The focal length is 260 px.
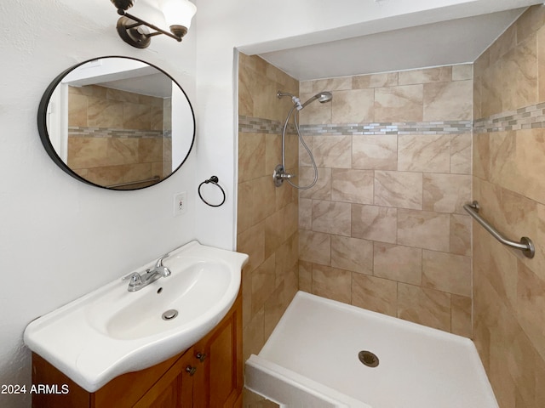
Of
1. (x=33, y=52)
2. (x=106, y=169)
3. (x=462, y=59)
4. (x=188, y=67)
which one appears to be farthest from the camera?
(x=462, y=59)

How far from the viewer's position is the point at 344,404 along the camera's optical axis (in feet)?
4.70

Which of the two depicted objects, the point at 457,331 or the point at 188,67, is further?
the point at 457,331

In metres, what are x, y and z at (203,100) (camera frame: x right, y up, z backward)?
(-0.41, 0.61, -1.54)

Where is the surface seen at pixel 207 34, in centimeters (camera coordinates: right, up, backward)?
(-37, 97, -149)

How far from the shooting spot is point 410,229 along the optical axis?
211 cm

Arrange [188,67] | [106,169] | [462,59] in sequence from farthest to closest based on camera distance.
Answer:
[462,59] > [188,67] > [106,169]

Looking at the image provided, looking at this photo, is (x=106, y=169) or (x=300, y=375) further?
(x=300, y=375)

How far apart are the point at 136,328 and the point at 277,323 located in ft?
4.41

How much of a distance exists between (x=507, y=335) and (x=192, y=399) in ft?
5.16

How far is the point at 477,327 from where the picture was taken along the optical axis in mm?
1859

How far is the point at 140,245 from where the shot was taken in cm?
128

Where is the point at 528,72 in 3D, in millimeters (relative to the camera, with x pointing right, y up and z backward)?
(1107, 569, -1130)

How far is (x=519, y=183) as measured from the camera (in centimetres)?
121

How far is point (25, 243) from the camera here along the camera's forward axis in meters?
0.87

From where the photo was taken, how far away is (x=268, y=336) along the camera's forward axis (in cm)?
202

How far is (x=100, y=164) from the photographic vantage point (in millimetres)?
1073

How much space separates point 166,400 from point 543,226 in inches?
61.9

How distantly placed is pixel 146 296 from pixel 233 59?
4.22 ft

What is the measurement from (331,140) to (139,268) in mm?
1782

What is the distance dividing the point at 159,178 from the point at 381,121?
1.74 meters

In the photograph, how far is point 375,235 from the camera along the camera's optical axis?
7.34 ft

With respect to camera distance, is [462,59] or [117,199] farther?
[462,59]
